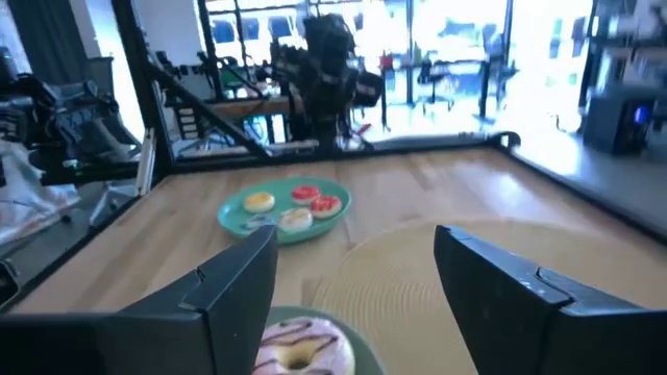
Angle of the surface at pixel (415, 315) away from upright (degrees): 89 deg
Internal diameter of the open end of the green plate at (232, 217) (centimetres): 17.9 centimetres
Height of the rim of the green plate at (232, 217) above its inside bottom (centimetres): 2.1 centimetres
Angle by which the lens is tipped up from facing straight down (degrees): 67 deg
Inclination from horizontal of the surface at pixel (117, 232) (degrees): 0 deg
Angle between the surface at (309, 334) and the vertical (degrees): 82 deg
